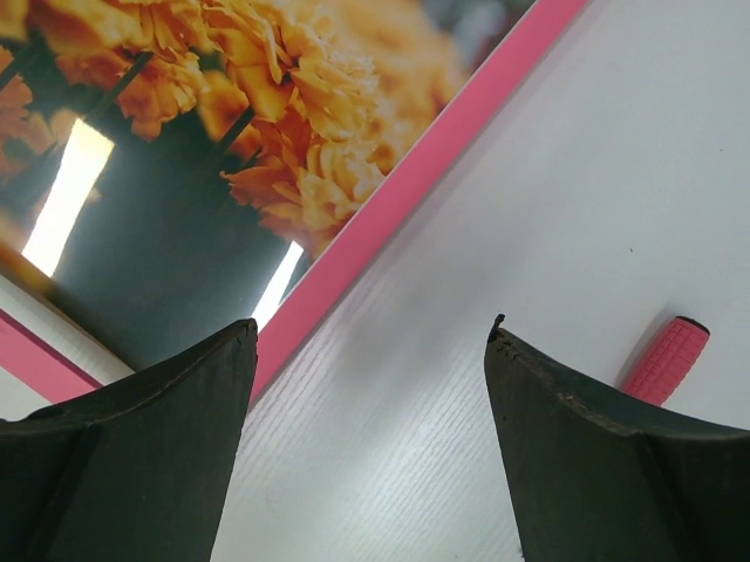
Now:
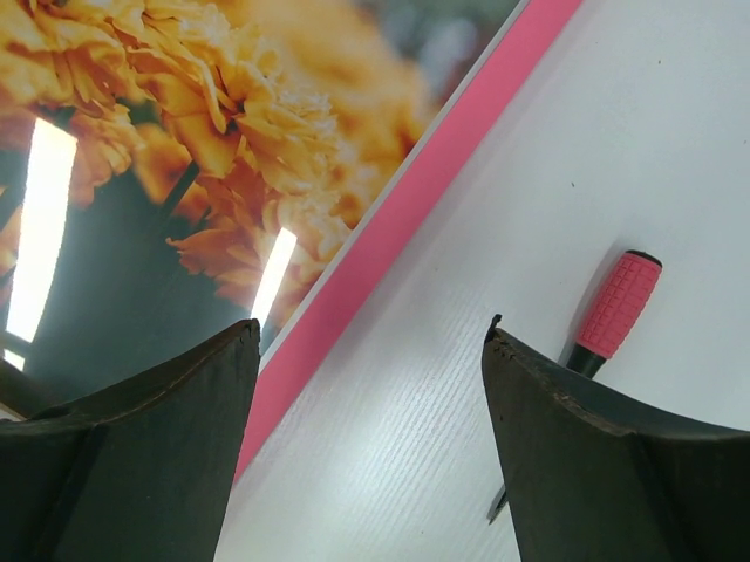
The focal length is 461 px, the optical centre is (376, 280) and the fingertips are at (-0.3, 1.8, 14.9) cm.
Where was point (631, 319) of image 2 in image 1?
[676, 379]
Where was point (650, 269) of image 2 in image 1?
[699, 336]
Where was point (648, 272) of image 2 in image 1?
[696, 338]
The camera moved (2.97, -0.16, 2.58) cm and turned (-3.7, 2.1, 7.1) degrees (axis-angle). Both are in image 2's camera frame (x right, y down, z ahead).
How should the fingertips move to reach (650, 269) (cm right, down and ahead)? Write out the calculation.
Same point in image 1: (699, 336)
Lens distortion: small
Corrected for the turn = (699, 336) rotated by (3.7, -2.1, -7.1) degrees = (676, 267)
Parallax in x = 676 - 650 = 26 px
Pixels from centre = 676 - 376 = 300 px
Depth = (focal length * move right - pixels from centre * move ahead) / parallax = (461 * 2.97 - 300 * 2.58) / 26 = (1369.17 - 774) / 26 = 595.17 / 26 = 22.9 cm
Right of the camera ~ 13.8 cm
Down from the camera ~ -0.5 cm
From the fingertips = (right, down, depth) - fingertips = (13.8, -0.5, 22.9) - (-0.3, 1.8, 14.9) = (14.1, -2.3, 8.0) cm
Between the fingers? no
